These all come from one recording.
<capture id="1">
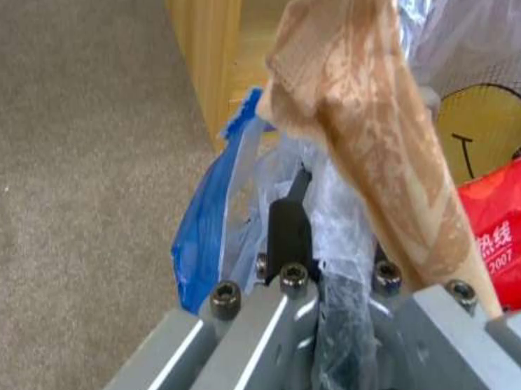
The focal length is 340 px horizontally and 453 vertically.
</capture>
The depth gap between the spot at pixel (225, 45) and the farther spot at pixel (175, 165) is 8.6cm.
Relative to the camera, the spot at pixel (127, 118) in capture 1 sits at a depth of 64.0cm.
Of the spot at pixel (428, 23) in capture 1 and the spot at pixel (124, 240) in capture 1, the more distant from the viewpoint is the spot at pixel (124, 240) in capture 1.
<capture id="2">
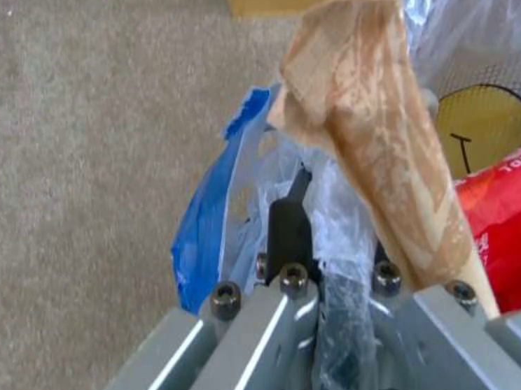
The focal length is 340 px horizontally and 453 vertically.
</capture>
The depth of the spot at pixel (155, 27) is 54.9cm.
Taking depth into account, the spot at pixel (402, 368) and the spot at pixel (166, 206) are 40.4cm apart.
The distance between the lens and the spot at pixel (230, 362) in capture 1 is 7.3cm.
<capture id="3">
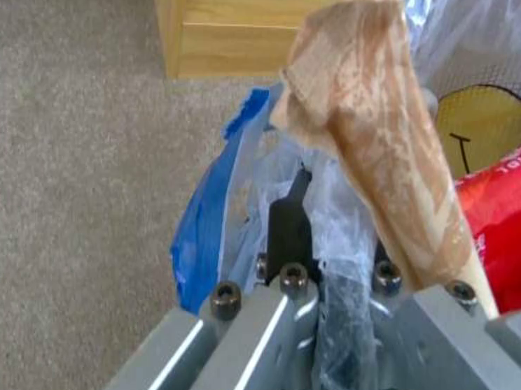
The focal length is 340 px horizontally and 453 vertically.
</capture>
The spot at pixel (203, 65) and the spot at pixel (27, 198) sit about 27.4cm from each other.
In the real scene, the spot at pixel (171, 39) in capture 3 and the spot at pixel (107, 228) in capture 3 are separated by 22.3cm, point to point.
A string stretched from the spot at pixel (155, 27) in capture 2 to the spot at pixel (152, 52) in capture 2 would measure 3.8cm.
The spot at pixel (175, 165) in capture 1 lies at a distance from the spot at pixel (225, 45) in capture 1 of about 18.4cm.
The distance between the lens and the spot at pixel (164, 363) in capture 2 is 7.7cm.
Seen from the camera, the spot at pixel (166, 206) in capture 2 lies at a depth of 46.2cm.
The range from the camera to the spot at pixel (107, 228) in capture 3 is 44.9cm.
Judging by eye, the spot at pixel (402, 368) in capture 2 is 9.4cm from the camera.
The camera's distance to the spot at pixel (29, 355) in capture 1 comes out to 43.4cm.
